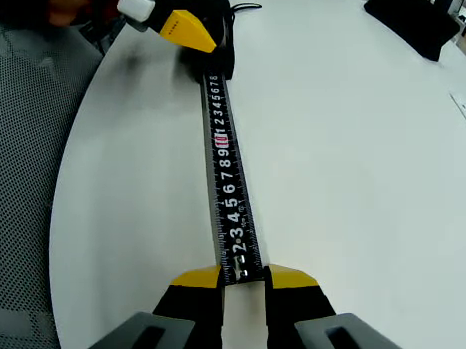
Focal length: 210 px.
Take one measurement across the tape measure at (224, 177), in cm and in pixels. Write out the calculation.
Physical span ≈ 2.3 cm
Edges: (209, 180), (243, 174)
Apparent span = sqrt((243 - 209)^2 + (180 - 174)^2) = 35 px
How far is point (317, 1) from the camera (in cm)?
35.6
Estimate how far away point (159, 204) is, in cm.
14.7
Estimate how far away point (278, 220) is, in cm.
14.1
